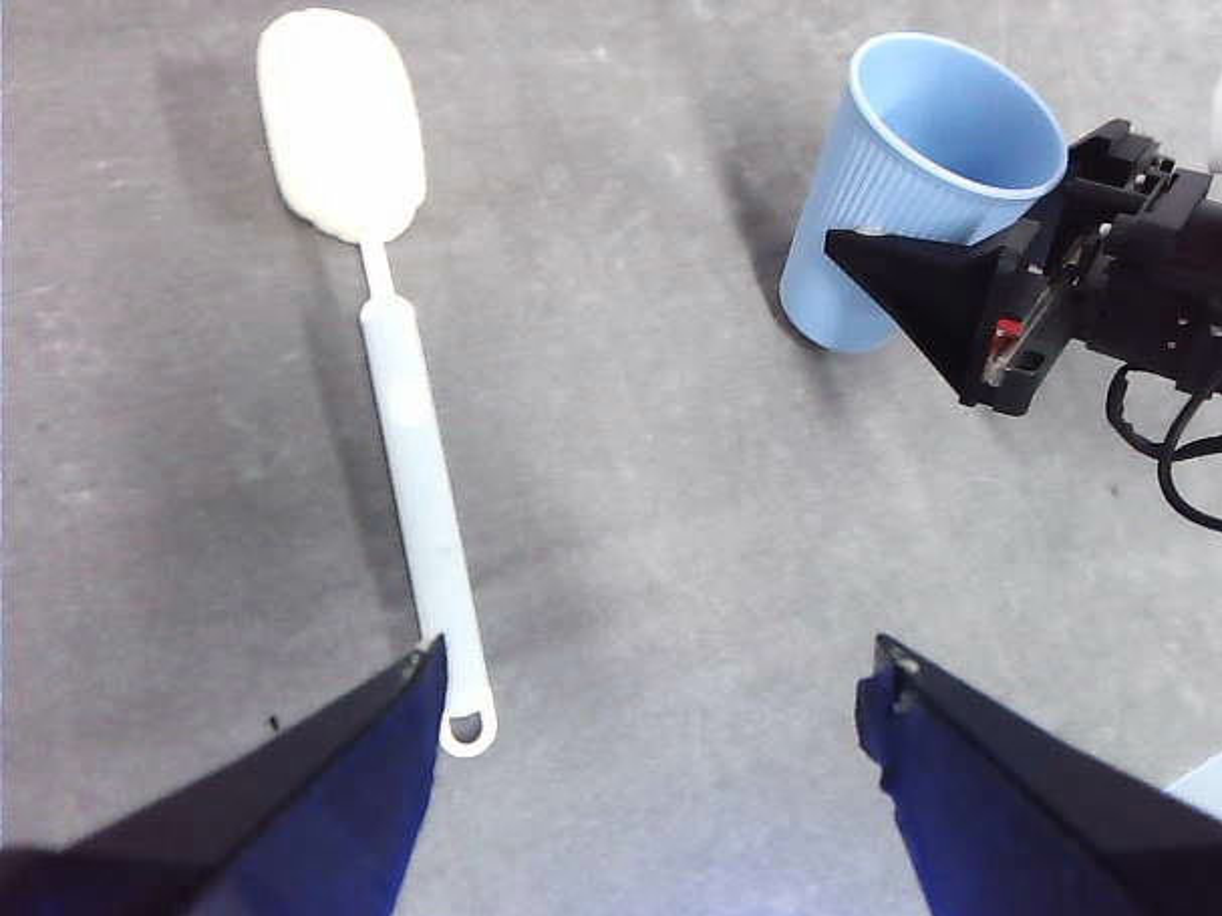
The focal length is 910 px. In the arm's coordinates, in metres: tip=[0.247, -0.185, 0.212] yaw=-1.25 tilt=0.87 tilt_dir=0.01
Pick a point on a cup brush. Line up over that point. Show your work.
Cup brush: at (391, 385)
Where the gripper would land: (453, 845)
Error right in the picture ~ -0.040 m
Error up in the picture ~ 0.150 m
Picture right, in the arm's axes = (cos(yaw), sin(yaw)) = (cos(-1.25), sin(-1.25)) = (0.315, -0.949)
Picture up, in the arm's axes = (-sin(yaw), cos(yaw)) = (0.949, 0.315)
Move = error right * picture right + error up * picture up = -0.040 * (0.315, -0.949) + 0.150 * (0.949, 0.315) = (0.130, 0.085) m
Target = tip + move = (0.247, -0.185) + (0.130, 0.085) = (0.377, -0.100) m
Length of the move = sqrt(0.130**2 + 0.085**2) = 0.155 m
Lined up before moving (within 0.02 m)? 0.155 >= 0.02, so no
